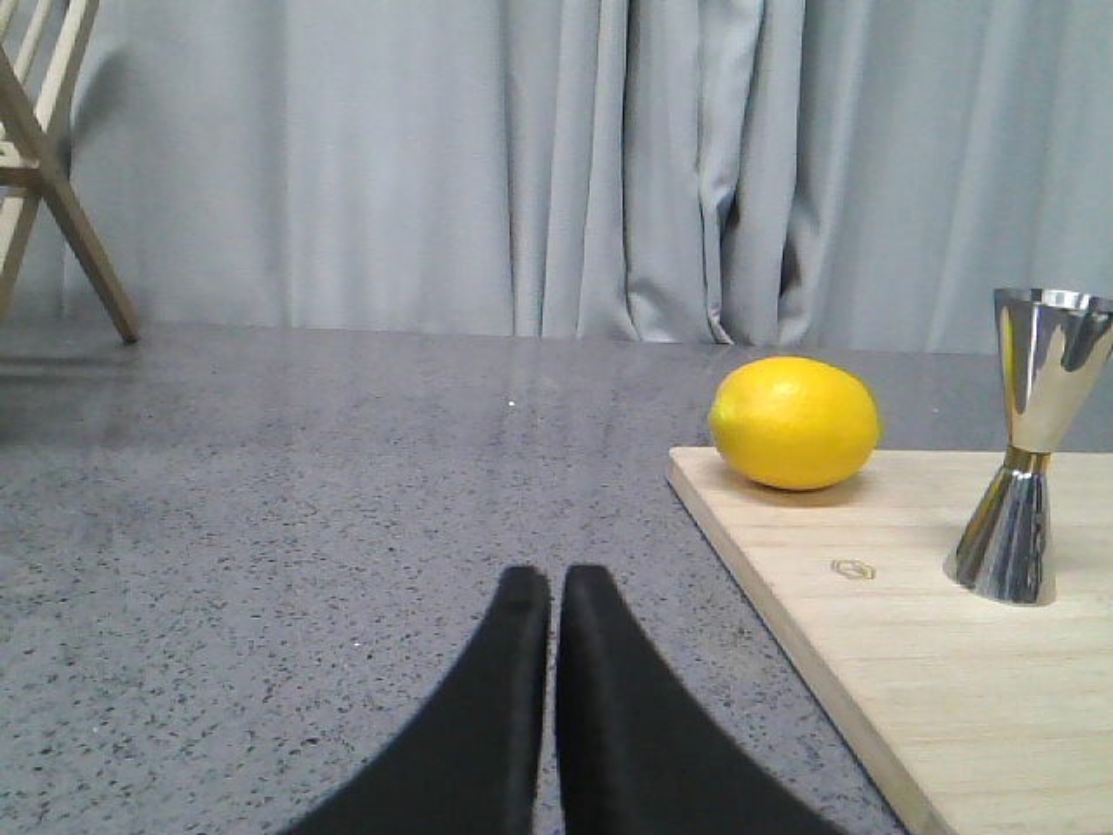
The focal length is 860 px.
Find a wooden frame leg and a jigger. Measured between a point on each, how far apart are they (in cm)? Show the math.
Wooden frame leg: pixel (54, 166), depth ≈ 50.1 cm
Jigger: pixel (1028, 447), depth ≈ 32.6 cm
Gap across the image ≈ 49.1 cm
Depth gap = 50.1 - 32.6 = 17.5 cm
Straight-line distance = √(gap across the image² + depth gap²) = √(49.1² + 17.5²) = 52.1 cm
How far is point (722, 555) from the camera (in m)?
0.38
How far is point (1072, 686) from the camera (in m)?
0.28
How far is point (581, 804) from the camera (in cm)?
8.9
